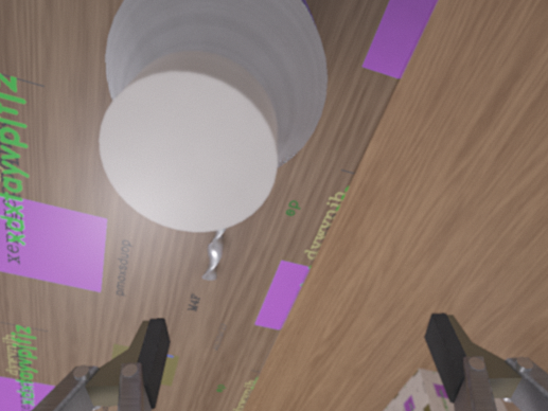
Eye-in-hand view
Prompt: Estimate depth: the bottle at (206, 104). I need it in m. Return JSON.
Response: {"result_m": 0.065}

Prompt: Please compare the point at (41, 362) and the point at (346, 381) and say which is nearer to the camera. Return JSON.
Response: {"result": "point at (41, 362)"}

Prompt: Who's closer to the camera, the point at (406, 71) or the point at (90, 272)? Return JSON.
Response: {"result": "point at (90, 272)"}

